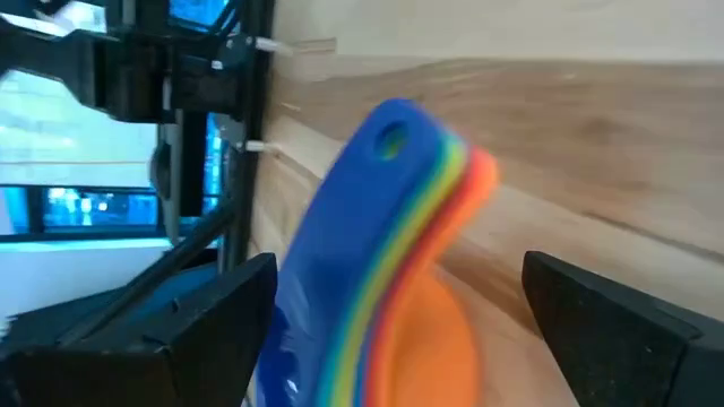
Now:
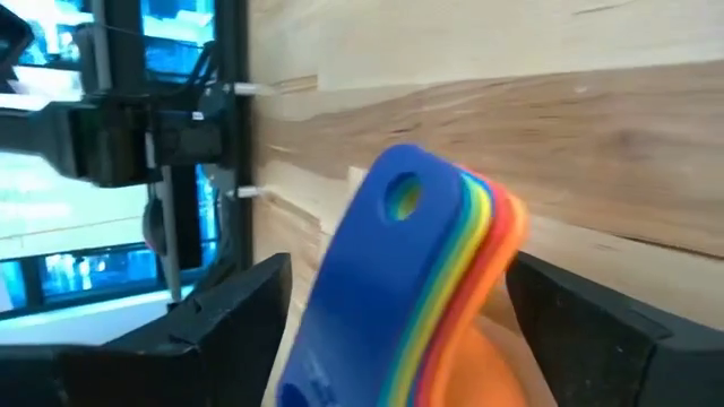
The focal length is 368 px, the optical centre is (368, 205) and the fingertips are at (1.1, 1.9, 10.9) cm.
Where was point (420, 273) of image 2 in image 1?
[391, 212]
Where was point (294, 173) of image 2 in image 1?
[302, 132]
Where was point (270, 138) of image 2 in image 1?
[284, 96]
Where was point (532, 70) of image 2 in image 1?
[528, 55]
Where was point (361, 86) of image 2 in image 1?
[374, 54]
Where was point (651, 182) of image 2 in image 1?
[612, 166]
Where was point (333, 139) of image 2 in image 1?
[343, 103]
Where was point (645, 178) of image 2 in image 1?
[609, 162]
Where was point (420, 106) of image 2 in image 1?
[426, 78]
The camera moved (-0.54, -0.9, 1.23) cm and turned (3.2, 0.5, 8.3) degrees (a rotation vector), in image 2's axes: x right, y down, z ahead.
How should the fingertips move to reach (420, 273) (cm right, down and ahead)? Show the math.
Match in image 1: (391, 212)
Lens distortion: small
Without the rotation = (391, 212) rotated by (-3.2, -0.5, -8.3) degrees = (390, 229)
Disparity in y = 229 − 273 = -44 px
Pixels from centre = 229 − 205 = 24 px
Depth = (focal length × move down − pixels from centre × move ahead) / disparity = (368 × (-0.9) − 24 × 1.23) / (-44) = (-331.2 − 29.52) / (-44) = -360.72 / (-44) = 8.2 cm
Right of the camera = (x − centre x) × depth / focal length = (420 − 368) × 8.2 / 368 = 1.2 cm
Down from the camera = (y − centre y) × depth / focal length = (273 − 205) × 8.2 / 368 = 1.5 cm
Offset = (right, down, depth) − fingertips = (1.2, 1.5, 8.2) − (1.1, 1.9, 10.9) = (0.1, -0.4, -2.7) cm
If I closed now, would that point be between the fingertips? maybe
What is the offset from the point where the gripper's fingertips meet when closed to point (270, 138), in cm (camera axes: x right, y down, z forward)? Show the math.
Match in image 1: (284, 96)
Lens distortion: small
Without the rotation = (284, 96) rotated by (-3.2, -0.5, -8.3) degrees = (269, 131)
Disparity in y = 131 − 138 = -7 px, too small to triangulate
Depth by eye ≈ 34.0 cm
Right of the camera = (x − centre x) × depth / focal length = (270 − 368) × 34.0 / 368 = -9.1 cm
Down from the camera = (y − centre y) × depth / focal length = (138 − 205) × 34.0 / 368 = -6.2 cm
Offset = (right, down, depth) − fingertips = (-9.1, -6.2, 34.0) − (1.1, 1.9, 10.9) = (-10.2, -8.1, 23.1) cm
If I closed now, would that point be between the fingertips? no
